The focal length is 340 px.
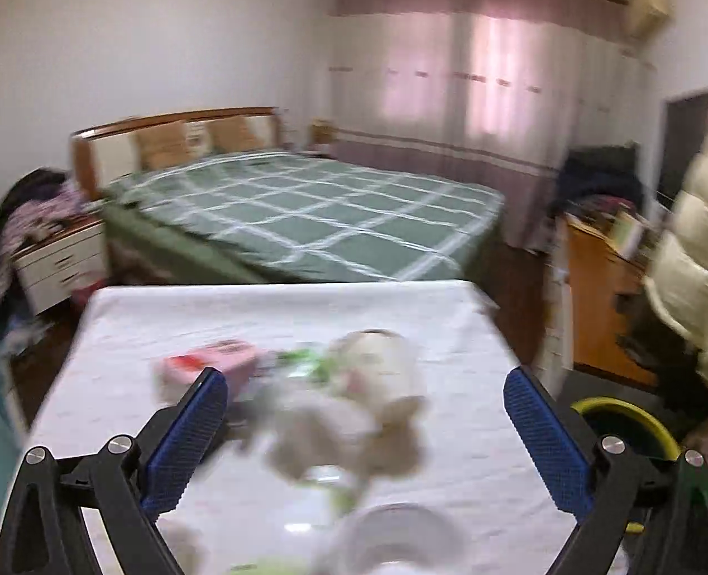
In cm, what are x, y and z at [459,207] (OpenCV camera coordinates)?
(55.4, -41.8, 170.5)

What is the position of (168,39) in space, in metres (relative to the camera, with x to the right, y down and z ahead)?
(-1.397, -1.827, 1.765)

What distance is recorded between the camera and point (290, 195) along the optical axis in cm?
177.7

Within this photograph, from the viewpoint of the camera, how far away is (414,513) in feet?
0.678

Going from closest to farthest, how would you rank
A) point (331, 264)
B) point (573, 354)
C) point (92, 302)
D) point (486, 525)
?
1. point (486, 525)
2. point (92, 302)
3. point (573, 354)
4. point (331, 264)

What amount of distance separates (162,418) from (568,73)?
3.247 metres

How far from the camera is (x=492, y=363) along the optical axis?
0.422 m

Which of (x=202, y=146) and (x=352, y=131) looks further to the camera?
(x=352, y=131)

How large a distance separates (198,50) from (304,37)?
1.300 m

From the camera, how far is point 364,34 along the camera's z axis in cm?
279.6

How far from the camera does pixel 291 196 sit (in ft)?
5.756

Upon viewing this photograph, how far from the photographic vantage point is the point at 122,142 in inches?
69.62

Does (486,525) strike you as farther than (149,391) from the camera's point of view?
No

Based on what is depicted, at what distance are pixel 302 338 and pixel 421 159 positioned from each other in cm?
297.1

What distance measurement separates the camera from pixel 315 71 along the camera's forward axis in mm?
3185

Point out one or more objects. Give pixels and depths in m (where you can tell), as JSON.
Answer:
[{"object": "clear plastic cup", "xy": [398, 559]}, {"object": "pink packet", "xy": [214, 358], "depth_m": 0.319}, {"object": "tipped white cup", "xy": [387, 363], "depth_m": 0.319}, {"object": "white-clothed table", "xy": [142, 313], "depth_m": 0.446}]

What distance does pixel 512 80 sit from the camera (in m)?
2.336

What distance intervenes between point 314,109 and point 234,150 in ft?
4.545
